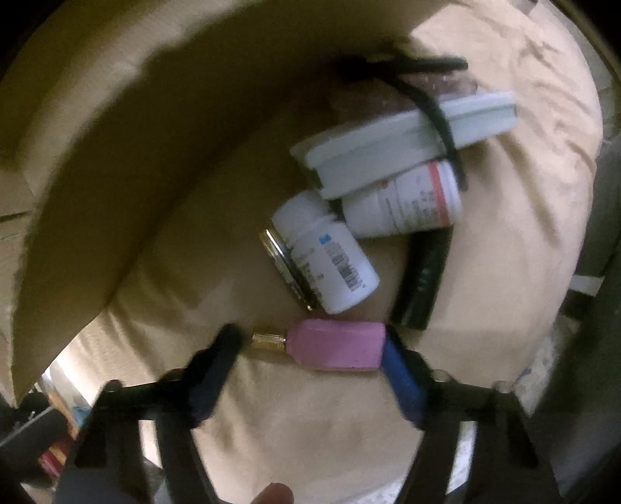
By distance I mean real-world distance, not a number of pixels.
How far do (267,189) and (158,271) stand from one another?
0.065m

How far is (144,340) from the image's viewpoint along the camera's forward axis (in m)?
0.101

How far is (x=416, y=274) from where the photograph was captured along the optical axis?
0.312 ft

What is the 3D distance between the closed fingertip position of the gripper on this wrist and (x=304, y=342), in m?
0.035

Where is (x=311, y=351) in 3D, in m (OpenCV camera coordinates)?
(0.001, 0.037, 0.095)

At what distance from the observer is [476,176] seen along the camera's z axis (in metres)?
0.095

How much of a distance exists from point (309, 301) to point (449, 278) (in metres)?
0.067

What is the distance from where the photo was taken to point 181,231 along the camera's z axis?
0.321 feet

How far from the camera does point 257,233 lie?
0.098 meters

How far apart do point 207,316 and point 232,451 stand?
0.089m

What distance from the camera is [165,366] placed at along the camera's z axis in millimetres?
102

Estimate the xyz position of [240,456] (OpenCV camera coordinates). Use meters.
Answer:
(-0.041, 0.118, 0.107)

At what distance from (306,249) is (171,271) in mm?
65

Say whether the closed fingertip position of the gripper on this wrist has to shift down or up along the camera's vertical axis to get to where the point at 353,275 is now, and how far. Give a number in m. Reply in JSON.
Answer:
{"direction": "up", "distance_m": 0.031}

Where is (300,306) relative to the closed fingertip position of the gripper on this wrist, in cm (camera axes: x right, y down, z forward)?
(-0.3, -1.7, -3.0)

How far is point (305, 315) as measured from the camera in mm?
101

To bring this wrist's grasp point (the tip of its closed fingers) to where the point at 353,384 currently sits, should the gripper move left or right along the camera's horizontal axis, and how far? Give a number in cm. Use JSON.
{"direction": "right", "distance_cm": 2.2}

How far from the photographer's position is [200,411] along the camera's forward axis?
0.063 metres

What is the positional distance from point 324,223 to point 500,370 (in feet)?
0.462

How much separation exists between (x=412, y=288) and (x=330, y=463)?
0.377ft

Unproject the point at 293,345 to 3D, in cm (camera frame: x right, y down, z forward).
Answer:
(-0.6, 3.4, 9.6)

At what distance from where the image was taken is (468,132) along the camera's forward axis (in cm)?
6.2
